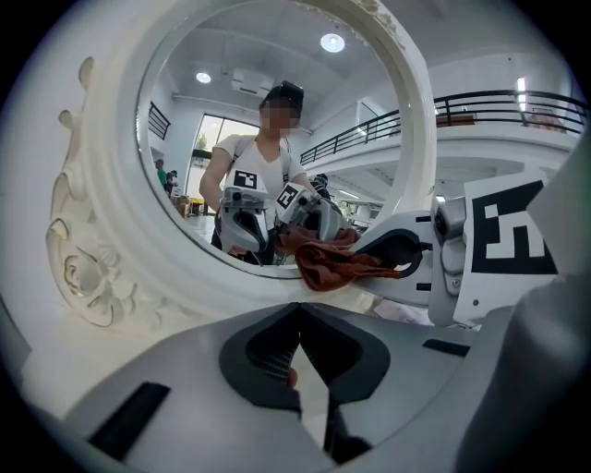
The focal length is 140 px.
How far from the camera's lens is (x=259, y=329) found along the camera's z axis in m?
0.064

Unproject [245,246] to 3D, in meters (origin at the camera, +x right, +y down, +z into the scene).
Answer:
(-0.090, 0.019, 0.232)

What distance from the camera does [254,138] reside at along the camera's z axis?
57.2cm

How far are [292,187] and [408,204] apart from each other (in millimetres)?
248

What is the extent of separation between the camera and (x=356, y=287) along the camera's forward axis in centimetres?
13.9

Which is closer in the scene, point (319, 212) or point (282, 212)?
point (319, 212)

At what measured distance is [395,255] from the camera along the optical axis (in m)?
0.141

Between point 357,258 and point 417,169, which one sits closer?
point 357,258

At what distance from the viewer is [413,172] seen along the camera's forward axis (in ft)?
0.729

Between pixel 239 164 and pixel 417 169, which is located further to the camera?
pixel 239 164

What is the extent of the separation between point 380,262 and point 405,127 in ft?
1.071

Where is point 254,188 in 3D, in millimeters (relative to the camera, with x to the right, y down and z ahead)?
(-90, -98, 279)

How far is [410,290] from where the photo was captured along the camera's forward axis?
3.72 inches

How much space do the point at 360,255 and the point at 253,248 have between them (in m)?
0.168

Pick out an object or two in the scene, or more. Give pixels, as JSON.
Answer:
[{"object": "mirror", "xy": [277, 139]}, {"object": "cloth", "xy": [332, 263]}]

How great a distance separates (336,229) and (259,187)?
18.4 cm

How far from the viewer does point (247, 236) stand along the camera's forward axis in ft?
0.761

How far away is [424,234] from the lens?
0.333 ft
